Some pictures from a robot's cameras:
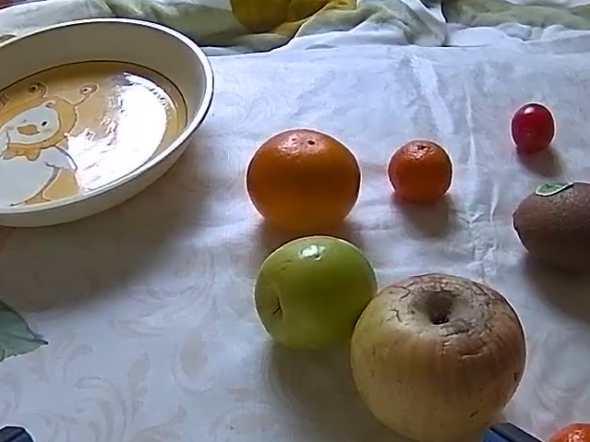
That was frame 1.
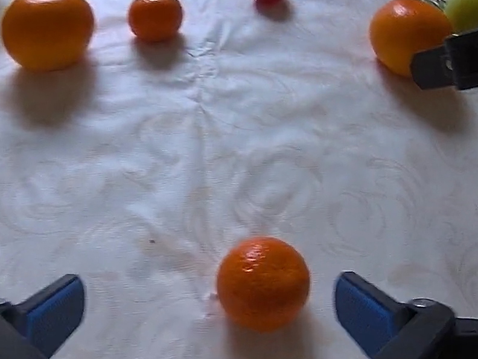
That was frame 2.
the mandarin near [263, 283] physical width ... 3.7cm.
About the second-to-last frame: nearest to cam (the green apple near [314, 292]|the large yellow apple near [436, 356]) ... The large yellow apple.
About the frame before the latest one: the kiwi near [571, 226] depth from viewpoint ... 31.8cm.
